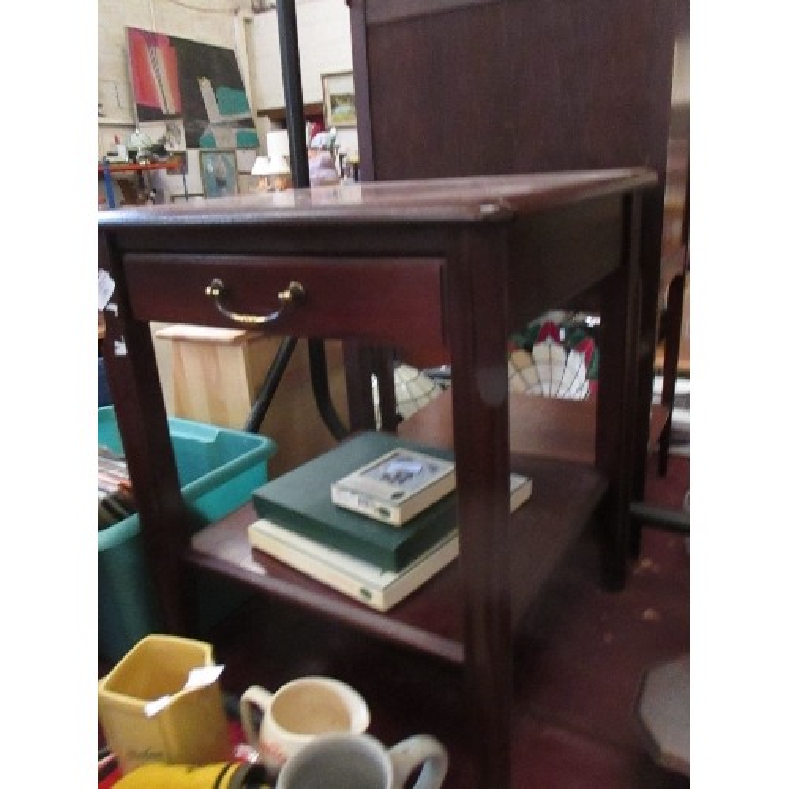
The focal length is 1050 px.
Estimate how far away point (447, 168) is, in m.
1.567
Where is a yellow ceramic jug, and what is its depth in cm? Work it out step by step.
Position in the image: (164, 704)
Opposite edges: (144, 638), (182, 762)
Size in pixels = sqrt((182 - 144)^2 + (762 - 638)^2) = 130 px
Actual size: about 13.6 cm
Depth = focal length * actual size / size in pixels = 1050 * 13.6 / 130 = 109.8 cm
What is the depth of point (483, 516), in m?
0.993
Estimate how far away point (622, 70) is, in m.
1.377
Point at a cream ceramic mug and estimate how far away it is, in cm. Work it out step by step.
Position in the image: (299, 717)
Opposite edges: (243, 731), (363, 699)
Size in pixels = sqrt((363 - 243)^2 + (731 - 699)^2) = 124 px
Actual size: about 12.9 cm
Depth = focal length * actual size / size in pixels = 1050 * 12.9 / 124 = 109.2 cm
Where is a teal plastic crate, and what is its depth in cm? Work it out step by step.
Position in the image: (209, 501)
Opposite edges: (101, 658), (224, 428)
Size in pixels = sqrt((224 - 101)^2 + (658 - 428)^2) = 261 px
Actual size: about 35.8 cm
Depth = focal length * actual size / size in pixels = 1050 * 35.8 / 261 = 144.0 cm
